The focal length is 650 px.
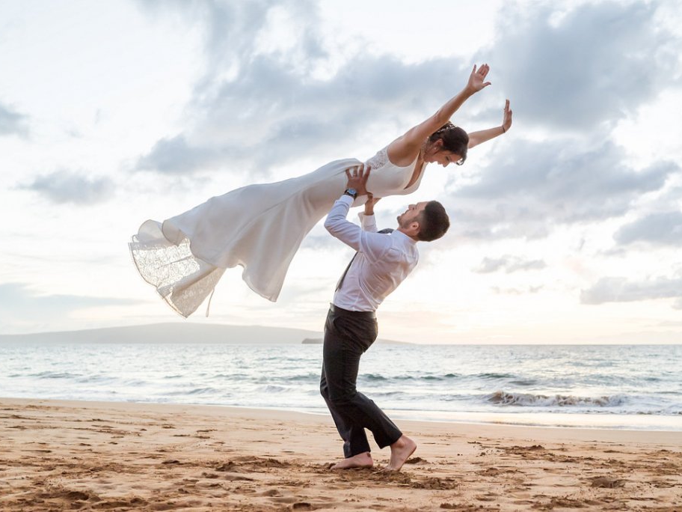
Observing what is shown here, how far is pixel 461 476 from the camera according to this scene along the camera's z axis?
444 centimetres

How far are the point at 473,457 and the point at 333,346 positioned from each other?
203cm

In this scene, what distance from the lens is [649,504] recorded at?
3.53 metres

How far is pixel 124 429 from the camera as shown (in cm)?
737

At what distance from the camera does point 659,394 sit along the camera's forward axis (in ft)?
56.8

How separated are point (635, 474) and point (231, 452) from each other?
3.21 metres

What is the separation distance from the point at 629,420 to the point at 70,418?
8.87 m

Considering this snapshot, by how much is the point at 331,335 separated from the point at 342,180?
105 cm

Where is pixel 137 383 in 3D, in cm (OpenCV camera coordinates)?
(-644, 403, 2080)

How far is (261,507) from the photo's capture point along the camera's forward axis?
3269 millimetres

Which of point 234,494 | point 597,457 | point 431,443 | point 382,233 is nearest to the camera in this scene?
point 234,494

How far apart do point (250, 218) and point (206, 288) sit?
0.61 meters

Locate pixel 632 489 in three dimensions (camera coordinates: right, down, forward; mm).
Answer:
(1770, 1419, 3957)

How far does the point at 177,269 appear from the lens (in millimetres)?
4444

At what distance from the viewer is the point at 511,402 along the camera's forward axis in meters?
15.2

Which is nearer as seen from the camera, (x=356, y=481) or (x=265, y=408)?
(x=356, y=481)

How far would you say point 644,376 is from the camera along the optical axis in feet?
79.2

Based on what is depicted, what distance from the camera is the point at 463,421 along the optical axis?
35.0ft

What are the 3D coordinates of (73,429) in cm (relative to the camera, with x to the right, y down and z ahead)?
(-291, 189, 718)

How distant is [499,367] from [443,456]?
28.5 m

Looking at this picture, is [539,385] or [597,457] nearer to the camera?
[597,457]

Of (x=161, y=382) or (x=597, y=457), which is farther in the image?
(x=161, y=382)

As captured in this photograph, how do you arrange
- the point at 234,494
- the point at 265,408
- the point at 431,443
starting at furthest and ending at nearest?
the point at 265,408 → the point at 431,443 → the point at 234,494
